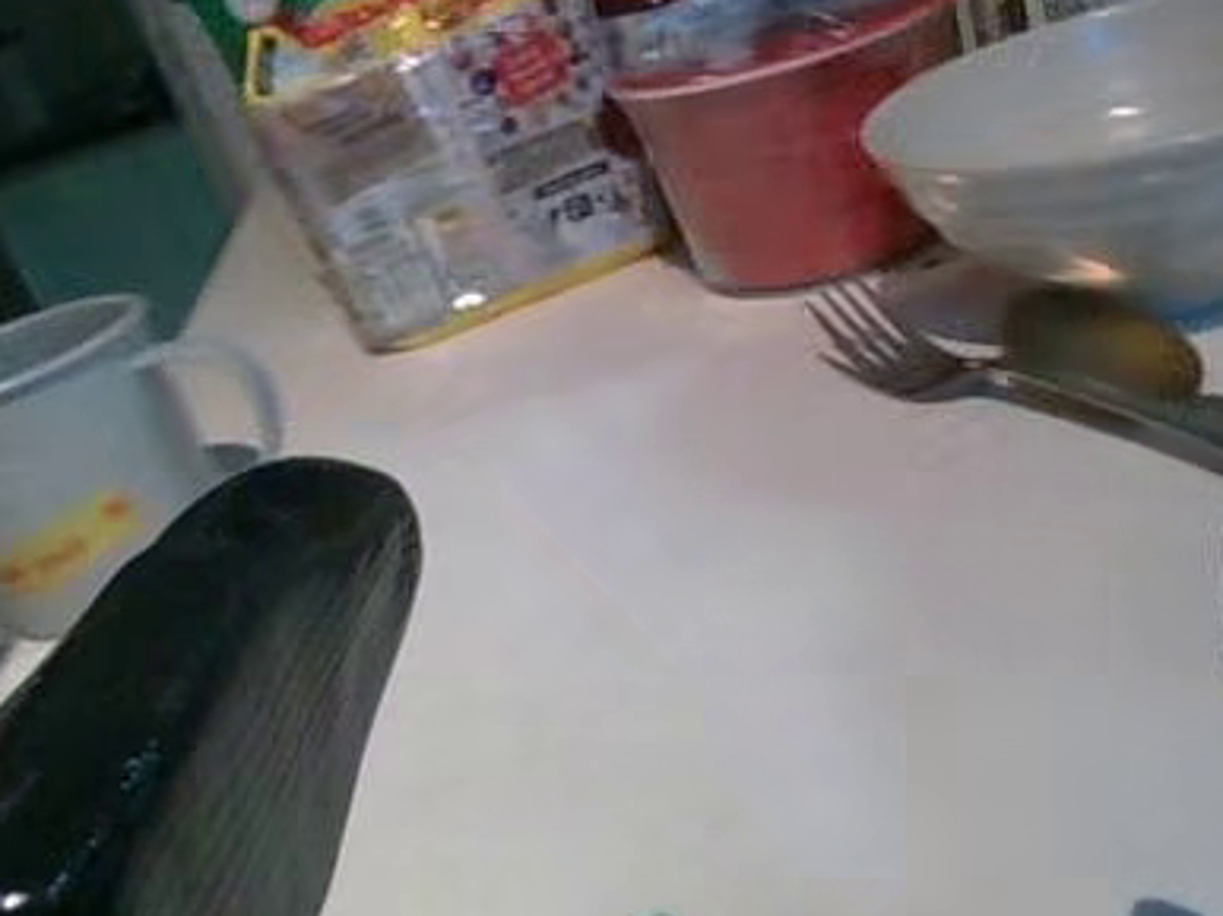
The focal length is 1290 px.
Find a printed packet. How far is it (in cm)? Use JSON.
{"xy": [426, 103], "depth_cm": 49.3}
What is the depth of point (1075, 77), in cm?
41.2
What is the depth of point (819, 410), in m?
0.36
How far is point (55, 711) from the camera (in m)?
0.07
